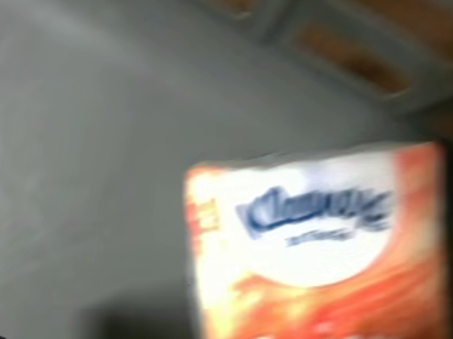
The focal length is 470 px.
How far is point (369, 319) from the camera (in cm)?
9.3
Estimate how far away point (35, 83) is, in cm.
11.7
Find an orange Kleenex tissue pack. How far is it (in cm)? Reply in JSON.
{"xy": [320, 316], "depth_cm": 9.2}
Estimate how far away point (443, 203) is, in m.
0.125
